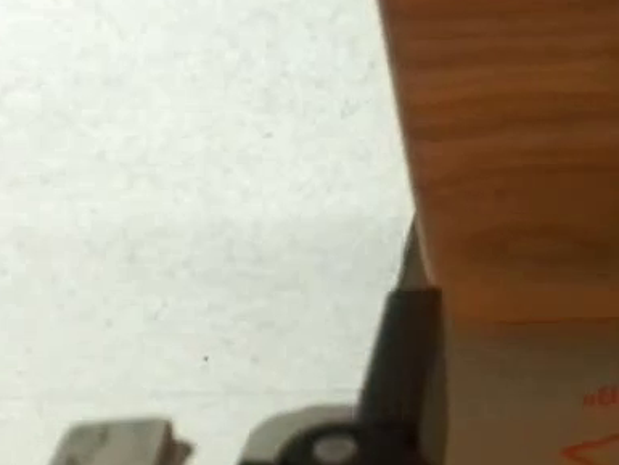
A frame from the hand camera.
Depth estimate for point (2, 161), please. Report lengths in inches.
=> about 50.5 inches
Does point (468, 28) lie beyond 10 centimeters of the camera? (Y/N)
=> Y
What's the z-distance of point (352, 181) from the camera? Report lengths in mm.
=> about 1180 millimeters
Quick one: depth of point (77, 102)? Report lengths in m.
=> about 1.220 meters
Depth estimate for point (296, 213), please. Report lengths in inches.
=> about 48.0 inches
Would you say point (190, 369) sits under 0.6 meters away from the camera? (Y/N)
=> N
